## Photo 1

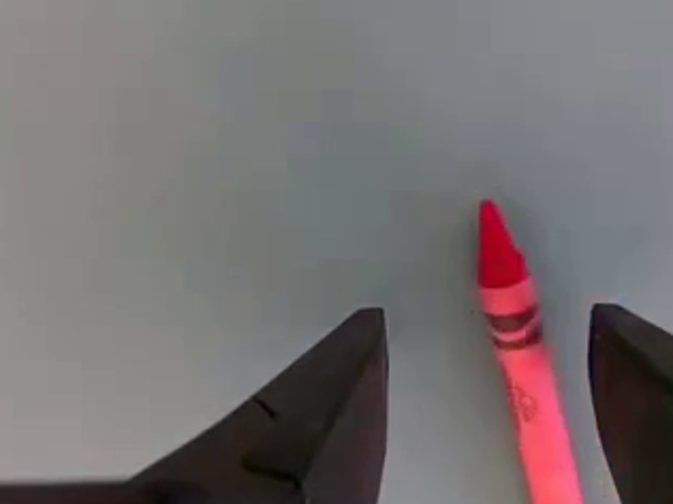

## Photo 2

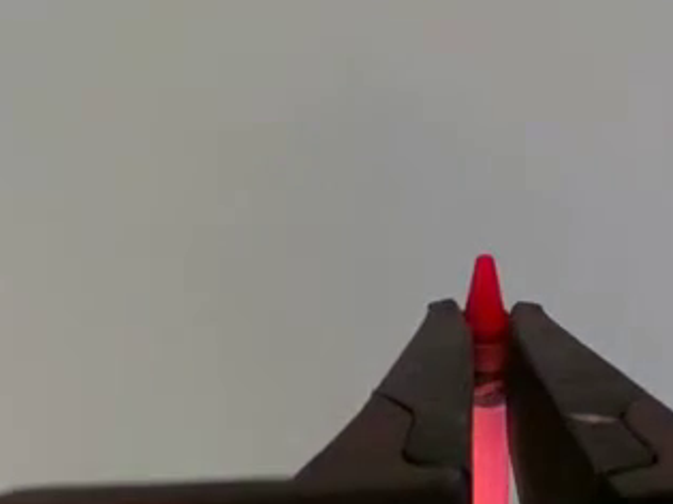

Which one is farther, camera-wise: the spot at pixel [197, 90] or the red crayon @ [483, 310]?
The spot at pixel [197, 90]
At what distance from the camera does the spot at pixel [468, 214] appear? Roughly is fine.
226 millimetres
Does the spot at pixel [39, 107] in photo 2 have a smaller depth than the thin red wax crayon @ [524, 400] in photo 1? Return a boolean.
False
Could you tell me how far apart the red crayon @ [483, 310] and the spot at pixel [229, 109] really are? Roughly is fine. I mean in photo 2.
150 millimetres
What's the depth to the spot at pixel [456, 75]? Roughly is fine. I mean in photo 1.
103 millimetres
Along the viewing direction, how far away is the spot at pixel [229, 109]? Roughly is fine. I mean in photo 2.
229 millimetres
